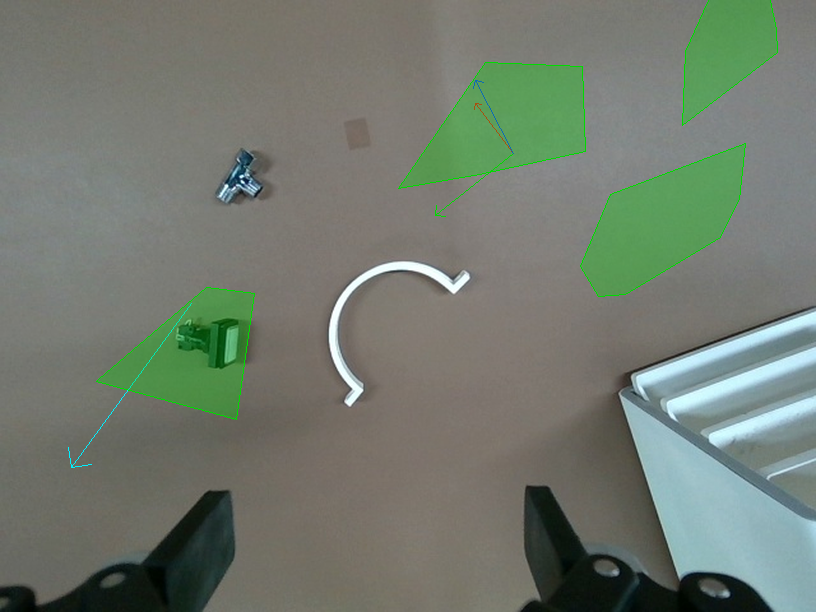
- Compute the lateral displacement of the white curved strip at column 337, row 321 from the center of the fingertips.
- 73 mm left
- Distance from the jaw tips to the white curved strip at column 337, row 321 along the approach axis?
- 385 mm
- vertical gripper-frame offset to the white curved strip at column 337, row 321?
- 17 mm up
